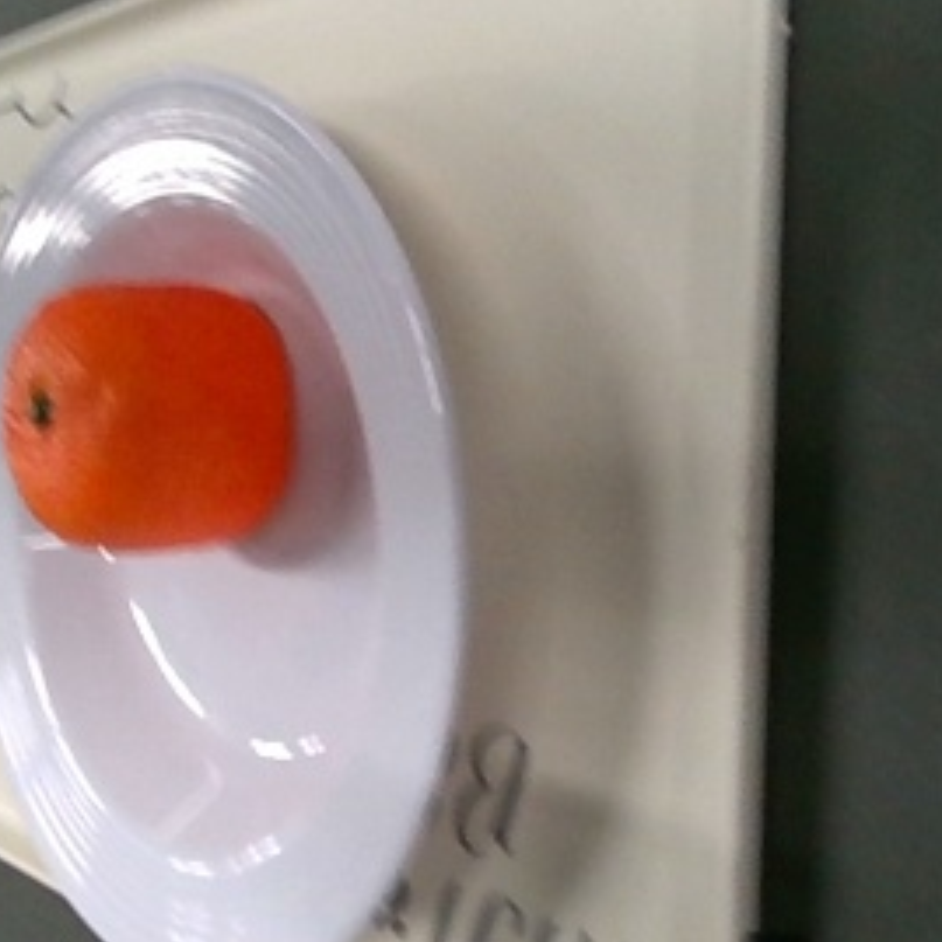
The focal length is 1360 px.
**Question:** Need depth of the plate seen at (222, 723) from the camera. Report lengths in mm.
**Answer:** 378 millimetres

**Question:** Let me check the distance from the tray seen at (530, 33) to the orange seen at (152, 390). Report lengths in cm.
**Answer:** 11.3 centimetres

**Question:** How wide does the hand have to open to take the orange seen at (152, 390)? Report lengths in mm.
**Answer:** 68 millimetres

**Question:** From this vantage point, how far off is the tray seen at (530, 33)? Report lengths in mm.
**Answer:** 280 millimetres

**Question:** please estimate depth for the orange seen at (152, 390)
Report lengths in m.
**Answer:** 0.306 metres

